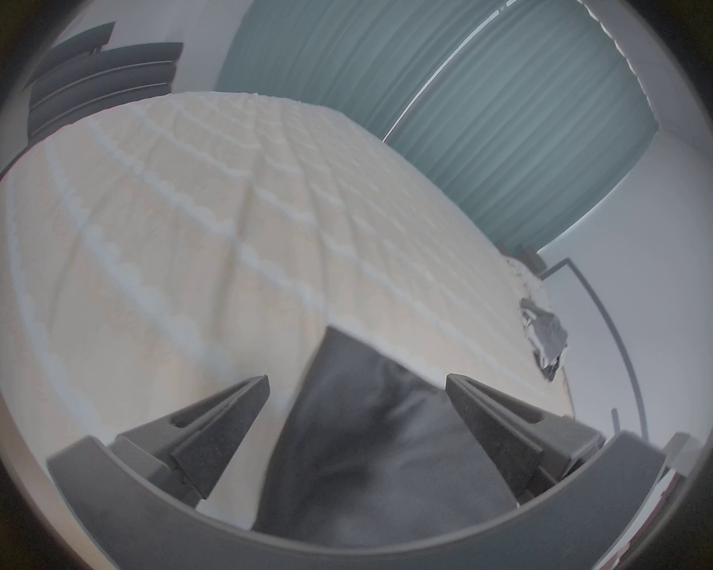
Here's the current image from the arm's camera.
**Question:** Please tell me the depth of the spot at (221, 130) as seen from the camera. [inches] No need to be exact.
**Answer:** 8 inches.

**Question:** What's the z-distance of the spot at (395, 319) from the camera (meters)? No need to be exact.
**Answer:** 0.20 meters.

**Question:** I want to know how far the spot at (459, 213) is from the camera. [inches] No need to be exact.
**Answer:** 39 inches.

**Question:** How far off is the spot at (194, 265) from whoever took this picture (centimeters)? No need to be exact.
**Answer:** 11 centimeters.

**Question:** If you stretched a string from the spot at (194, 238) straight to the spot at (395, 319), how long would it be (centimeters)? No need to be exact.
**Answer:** 20 centimeters.

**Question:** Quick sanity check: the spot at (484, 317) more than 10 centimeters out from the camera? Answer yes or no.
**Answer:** Yes.

